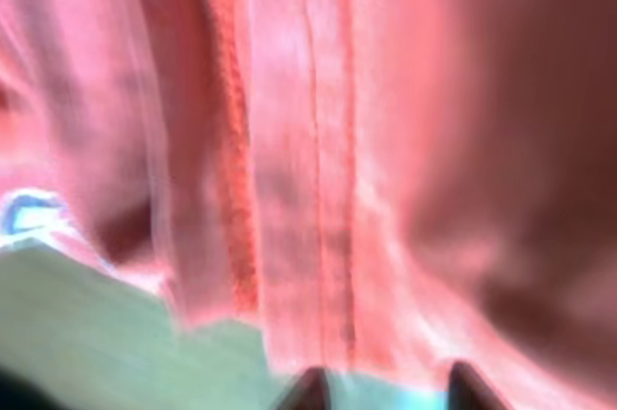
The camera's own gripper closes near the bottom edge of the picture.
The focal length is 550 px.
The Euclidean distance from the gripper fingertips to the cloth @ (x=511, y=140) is 5.5 centimeters.
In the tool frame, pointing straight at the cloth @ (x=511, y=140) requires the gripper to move up.
